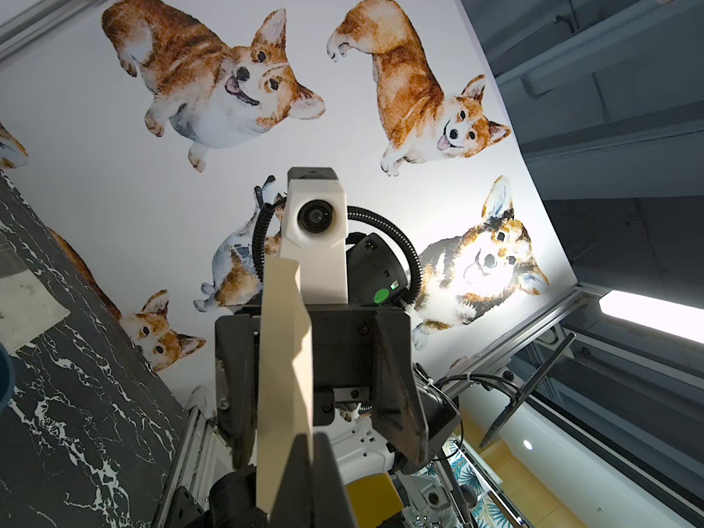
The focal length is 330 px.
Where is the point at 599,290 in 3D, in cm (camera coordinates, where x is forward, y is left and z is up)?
(81.2, -54.6, -5.6)

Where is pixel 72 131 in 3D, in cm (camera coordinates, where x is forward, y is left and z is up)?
(56.0, 53.4, 23.7)

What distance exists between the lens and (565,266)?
0.875 meters

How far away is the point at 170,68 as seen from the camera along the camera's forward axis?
59.4 centimetres

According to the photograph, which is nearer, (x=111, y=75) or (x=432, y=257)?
(x=111, y=75)

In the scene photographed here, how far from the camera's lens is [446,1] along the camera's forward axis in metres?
0.729

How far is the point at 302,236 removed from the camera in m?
0.191

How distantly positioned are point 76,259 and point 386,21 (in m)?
0.783

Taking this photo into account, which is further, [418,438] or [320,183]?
[320,183]

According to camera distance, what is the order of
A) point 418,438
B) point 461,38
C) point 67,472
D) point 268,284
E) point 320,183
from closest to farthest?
point 268,284 → point 418,438 → point 320,183 → point 67,472 → point 461,38

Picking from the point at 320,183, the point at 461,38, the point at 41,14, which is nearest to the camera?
the point at 320,183

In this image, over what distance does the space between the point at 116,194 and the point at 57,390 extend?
366mm

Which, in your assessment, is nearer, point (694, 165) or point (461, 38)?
point (461, 38)

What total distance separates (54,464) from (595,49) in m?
2.677

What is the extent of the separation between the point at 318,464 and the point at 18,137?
2.668ft

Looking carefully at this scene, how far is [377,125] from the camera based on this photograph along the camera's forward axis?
721 mm

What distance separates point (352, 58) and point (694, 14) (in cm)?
199.4

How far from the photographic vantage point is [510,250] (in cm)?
83.6

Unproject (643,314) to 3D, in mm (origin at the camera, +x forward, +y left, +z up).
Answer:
(723, -566, -94)

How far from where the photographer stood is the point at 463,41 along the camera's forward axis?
2.461 ft

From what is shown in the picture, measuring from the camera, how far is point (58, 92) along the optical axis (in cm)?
54.5

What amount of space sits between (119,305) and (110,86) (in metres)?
0.402

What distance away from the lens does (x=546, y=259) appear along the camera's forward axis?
2.822 feet
